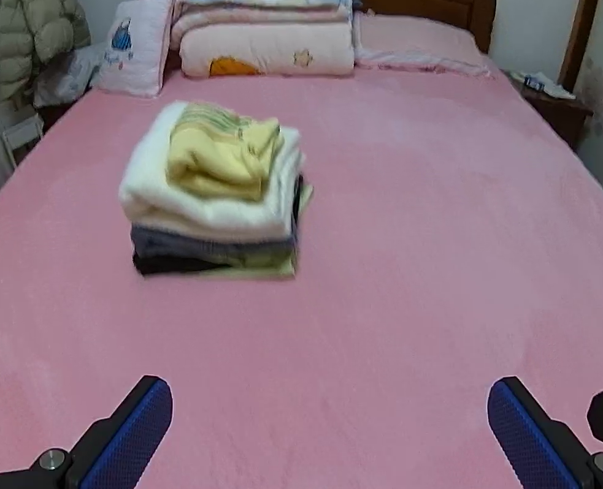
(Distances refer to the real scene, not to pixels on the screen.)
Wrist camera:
Straight-line distance, point [584, 383] to point [212, 78]: 141.0 cm.
The distance between the lens and point [31, 385] is 44.1 cm.
From the camera's viewpoint, the farther of point [487, 488] and point [212, 78] is point [212, 78].
Checking point [519, 447] against point [221, 448], the farther from the camera turns out to be point [221, 448].
The front-to-back separation from point [119, 447] back to point [584, 383] is 35.5 cm.
